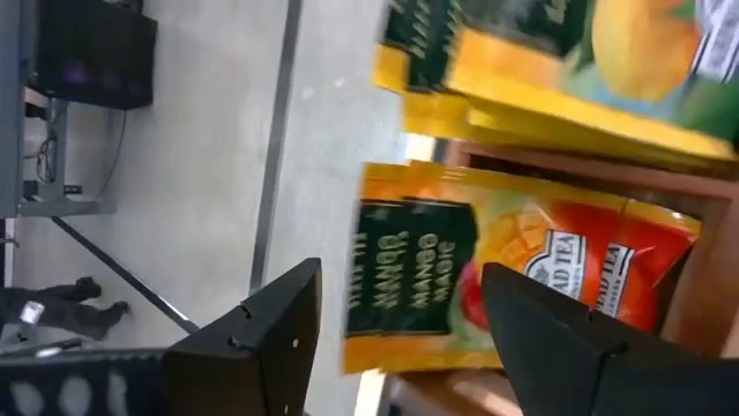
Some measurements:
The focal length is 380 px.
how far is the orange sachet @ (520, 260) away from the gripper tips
around 0.037 metres
